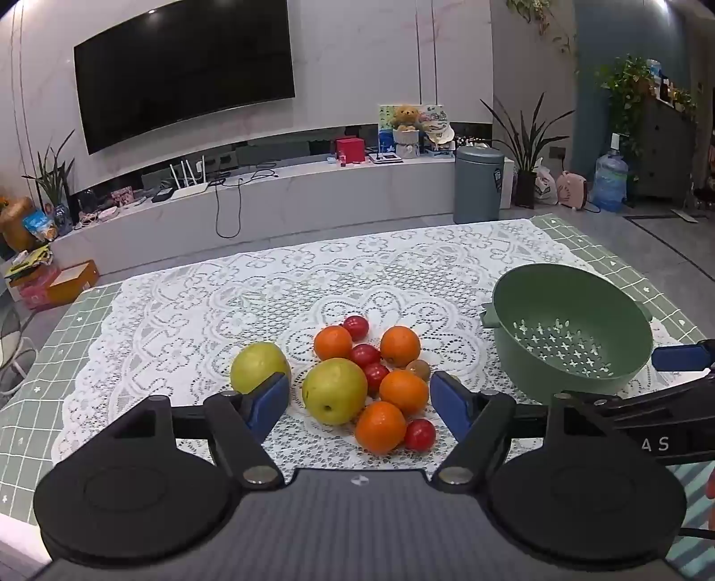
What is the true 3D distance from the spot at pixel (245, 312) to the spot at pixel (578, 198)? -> 223.4 cm
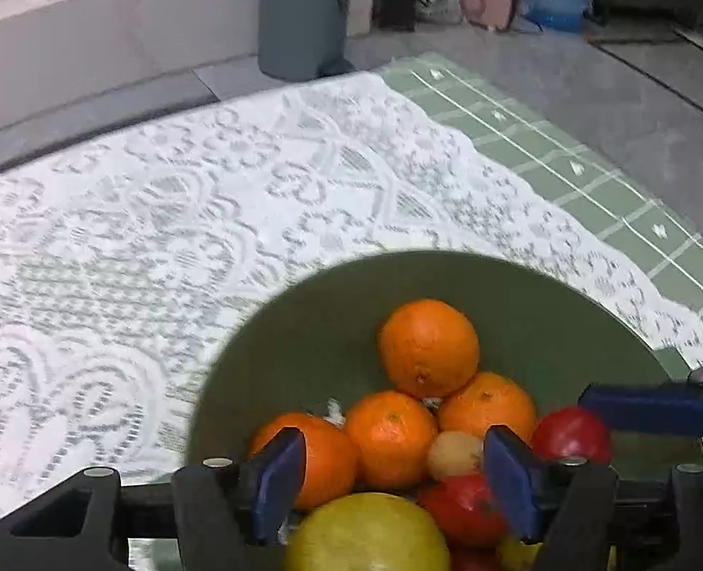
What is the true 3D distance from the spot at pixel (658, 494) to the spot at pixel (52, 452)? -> 27.1 cm
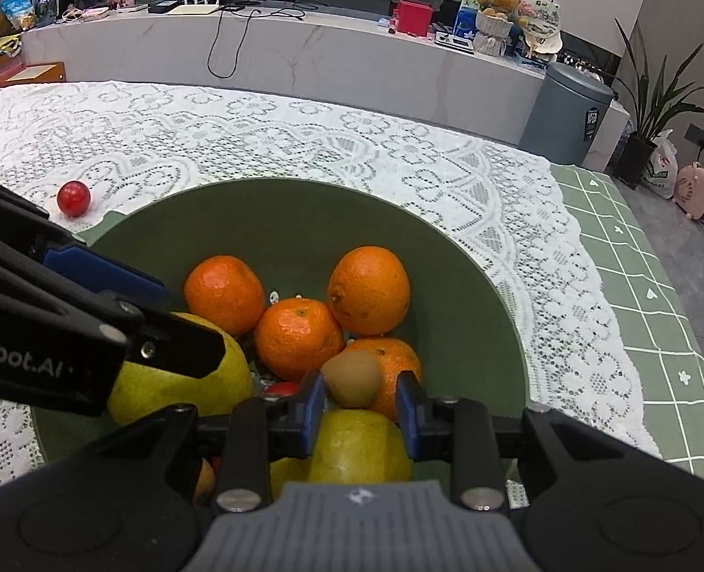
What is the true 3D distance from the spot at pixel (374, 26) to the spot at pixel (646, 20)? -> 119.6 cm
